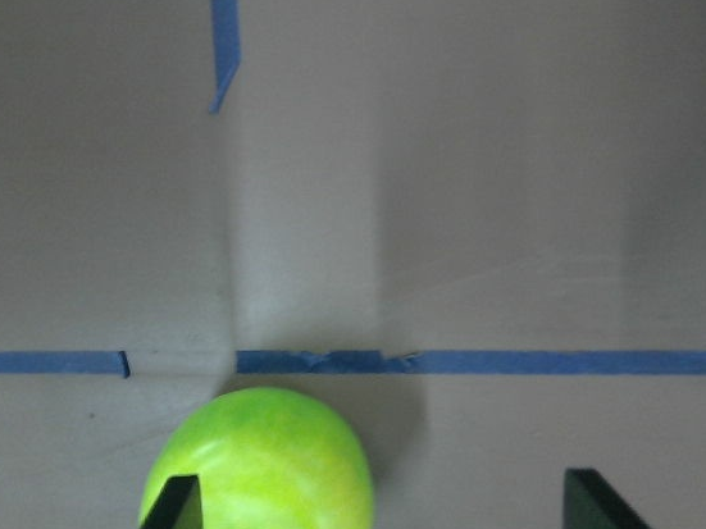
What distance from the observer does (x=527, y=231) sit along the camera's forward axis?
22.3 cm

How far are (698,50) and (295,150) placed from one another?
144 mm

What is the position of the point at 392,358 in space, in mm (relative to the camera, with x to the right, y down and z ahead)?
(16, 37, 236)

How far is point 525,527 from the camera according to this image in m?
0.245

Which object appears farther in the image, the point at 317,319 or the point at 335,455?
the point at 317,319

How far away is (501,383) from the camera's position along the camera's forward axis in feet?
0.770

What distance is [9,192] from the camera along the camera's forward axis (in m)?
0.236

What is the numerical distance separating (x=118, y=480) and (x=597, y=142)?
0.238 metres

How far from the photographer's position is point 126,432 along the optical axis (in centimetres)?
25.2

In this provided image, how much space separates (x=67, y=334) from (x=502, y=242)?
0.592 ft

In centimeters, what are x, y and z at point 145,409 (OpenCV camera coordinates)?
(-8.8, 6.1, 24.9)

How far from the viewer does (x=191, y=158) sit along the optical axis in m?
0.228

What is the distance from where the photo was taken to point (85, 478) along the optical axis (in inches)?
10.14

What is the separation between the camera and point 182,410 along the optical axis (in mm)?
248

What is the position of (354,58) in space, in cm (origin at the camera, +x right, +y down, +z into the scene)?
(0.0, -7.5, 21.6)

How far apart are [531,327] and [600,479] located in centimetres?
9.7

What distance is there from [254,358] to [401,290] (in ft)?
0.216

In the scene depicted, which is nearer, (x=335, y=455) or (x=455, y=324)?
(x=335, y=455)

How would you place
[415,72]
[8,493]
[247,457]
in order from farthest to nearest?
1. [8,493]
2. [415,72]
3. [247,457]

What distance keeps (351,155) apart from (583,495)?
0.454ft

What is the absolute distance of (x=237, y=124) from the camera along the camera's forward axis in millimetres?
224

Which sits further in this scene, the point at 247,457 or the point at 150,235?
the point at 150,235

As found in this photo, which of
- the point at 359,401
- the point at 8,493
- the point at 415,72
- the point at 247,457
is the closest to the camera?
the point at 247,457
